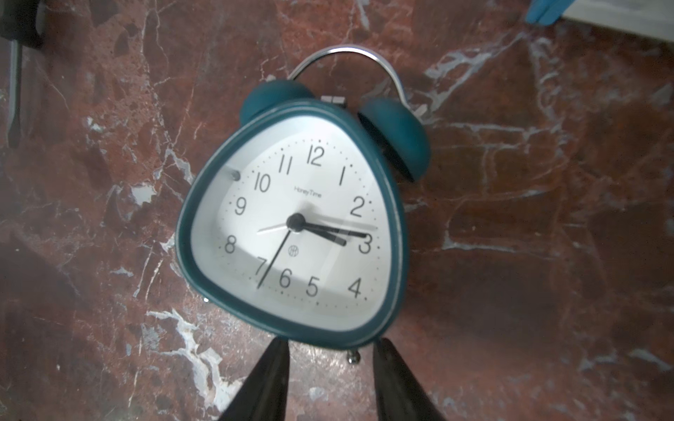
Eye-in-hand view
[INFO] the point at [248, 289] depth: 88 mm
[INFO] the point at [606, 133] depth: 104 mm
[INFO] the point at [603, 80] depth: 104 mm
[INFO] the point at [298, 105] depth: 82 mm
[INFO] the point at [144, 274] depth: 168 mm
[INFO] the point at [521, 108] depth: 112 mm
